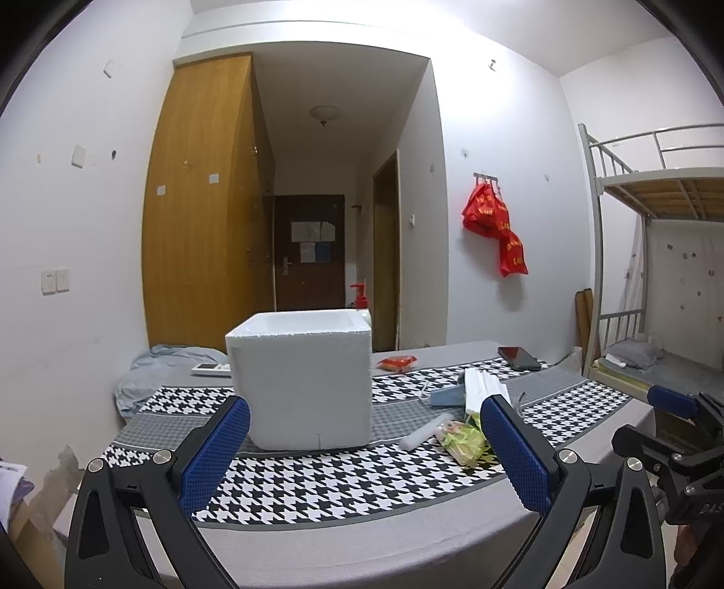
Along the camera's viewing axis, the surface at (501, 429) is 0.09 metres out.
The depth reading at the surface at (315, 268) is 4.00 metres.
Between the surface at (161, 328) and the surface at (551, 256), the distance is 2.75 metres.
